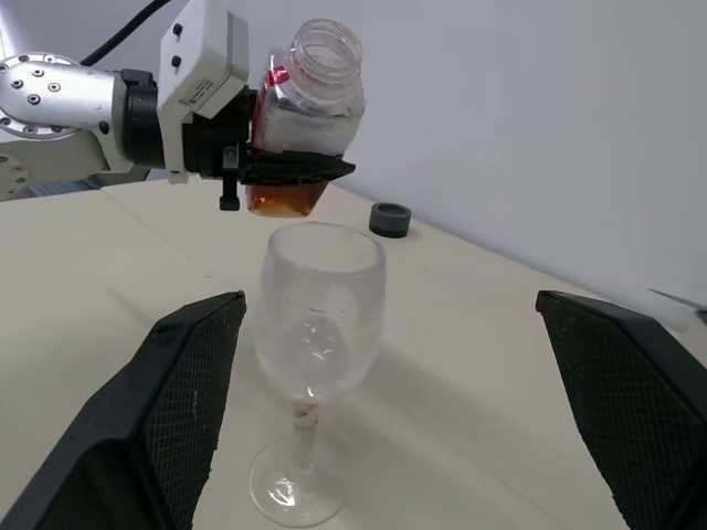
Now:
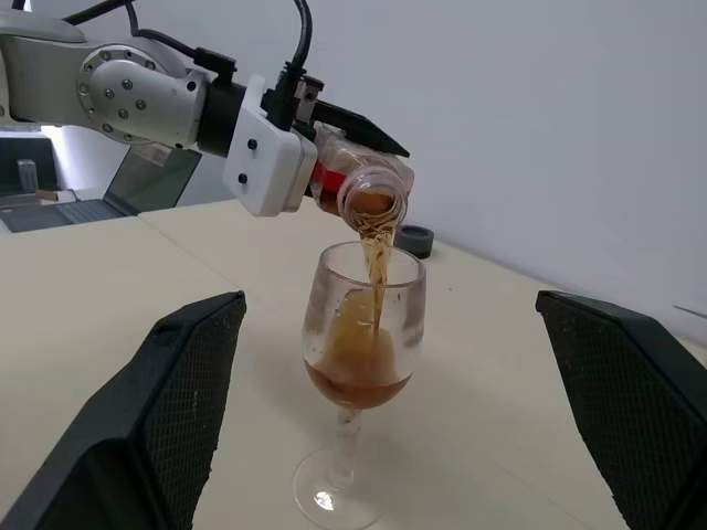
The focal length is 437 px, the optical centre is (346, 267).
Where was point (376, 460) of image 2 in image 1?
[338, 451]
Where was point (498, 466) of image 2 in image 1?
[464, 455]
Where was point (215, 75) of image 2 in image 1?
moved
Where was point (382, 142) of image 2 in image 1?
moved
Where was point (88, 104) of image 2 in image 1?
moved
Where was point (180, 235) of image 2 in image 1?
[146, 212]
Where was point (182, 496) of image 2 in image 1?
on the gripper
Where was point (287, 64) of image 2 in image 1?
moved
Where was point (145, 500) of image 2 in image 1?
on the gripper
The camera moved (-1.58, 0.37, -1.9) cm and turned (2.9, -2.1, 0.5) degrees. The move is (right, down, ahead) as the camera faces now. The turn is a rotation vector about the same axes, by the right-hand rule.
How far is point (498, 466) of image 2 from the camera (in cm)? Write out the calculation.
Match in image 1: (464, 455)
Lens distortion: small
Corrected for the turn = (464, 455) rotated by (-2.9, 2.1, -0.5) degrees = (486, 483)
Shift in y = 483 − 466 = 17 px
Pixels from centre = 483 − 267 = 216 px
Depth = (focal length × move down − pixels from centre × move ahead) / shift = (437 × 0.37 − 216 × (-1.9)) / 17 = (161.69 − (-410.4)) / 17 = 572.09 / 17 = 33.7 cm
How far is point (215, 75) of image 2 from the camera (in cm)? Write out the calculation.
Match in image 1: it moved, so can't triangulate
Depth ≈ 25.8 cm
